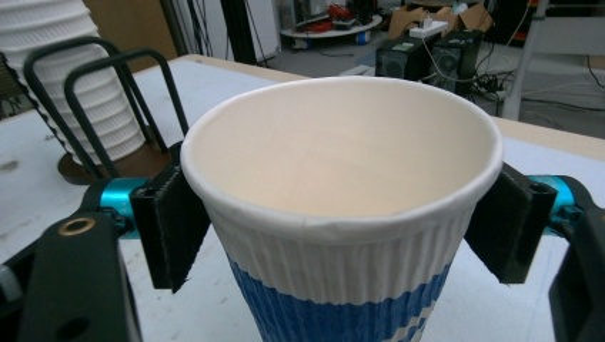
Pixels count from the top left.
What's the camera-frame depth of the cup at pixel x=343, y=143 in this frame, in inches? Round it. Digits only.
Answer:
4
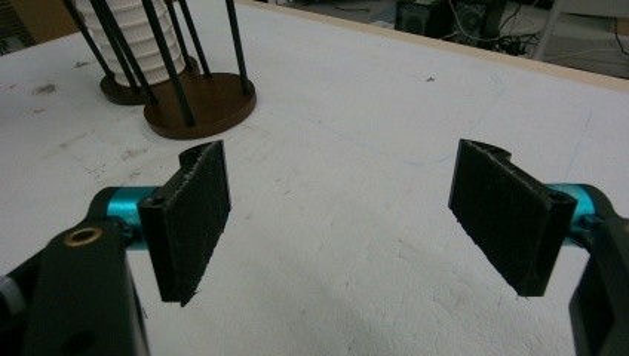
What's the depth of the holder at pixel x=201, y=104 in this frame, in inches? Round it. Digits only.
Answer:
12
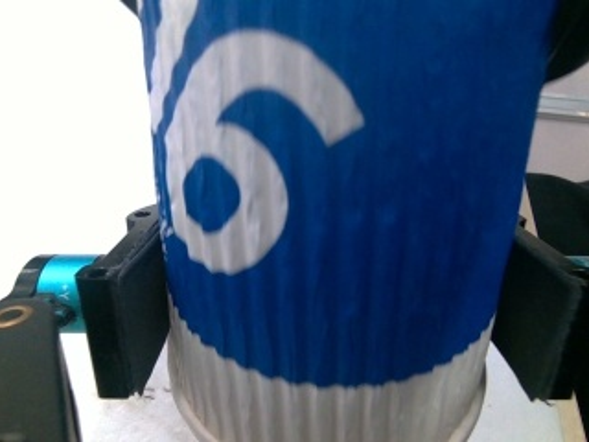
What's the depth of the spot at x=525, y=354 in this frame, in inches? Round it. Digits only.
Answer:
3
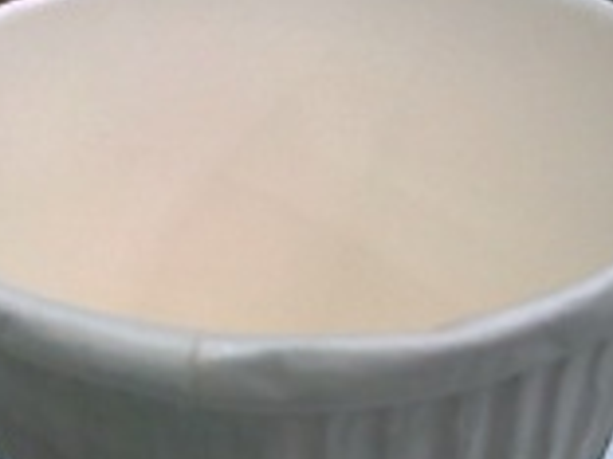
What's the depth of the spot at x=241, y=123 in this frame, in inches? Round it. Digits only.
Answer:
4
